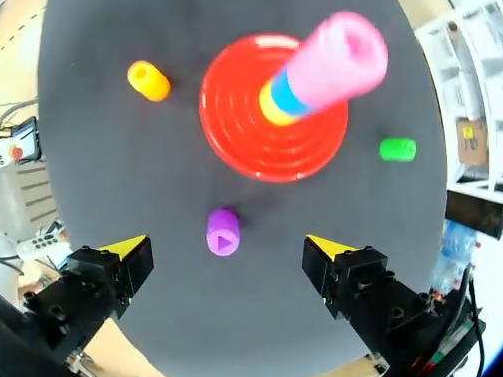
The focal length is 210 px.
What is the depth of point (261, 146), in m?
0.212
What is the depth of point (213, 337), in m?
0.258
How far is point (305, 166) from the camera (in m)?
0.216
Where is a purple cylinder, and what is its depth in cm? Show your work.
Pixel: (223, 231)
Opposite edges: (207, 232), (239, 232)
Span in the image = 239 - 207 = 32 px
Real span: about 3.0 cm
Depth = focal length * real span / span in the image = 210 * 3.0 / 32 = 19.7 cm
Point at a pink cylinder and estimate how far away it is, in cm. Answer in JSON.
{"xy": [339, 64], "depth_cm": 7.5}
